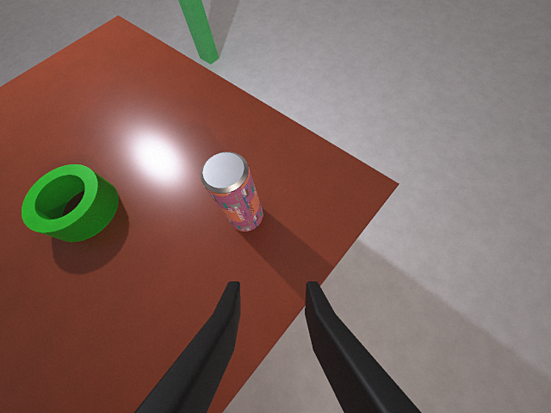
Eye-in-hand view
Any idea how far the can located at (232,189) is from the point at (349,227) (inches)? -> 7.7 inches
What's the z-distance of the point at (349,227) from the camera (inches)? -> 14.3 inches
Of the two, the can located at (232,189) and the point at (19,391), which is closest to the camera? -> the can located at (232,189)
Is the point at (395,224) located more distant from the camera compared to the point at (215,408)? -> yes
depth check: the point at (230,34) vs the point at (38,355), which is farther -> the point at (230,34)
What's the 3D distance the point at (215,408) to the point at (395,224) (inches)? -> 44.7 inches
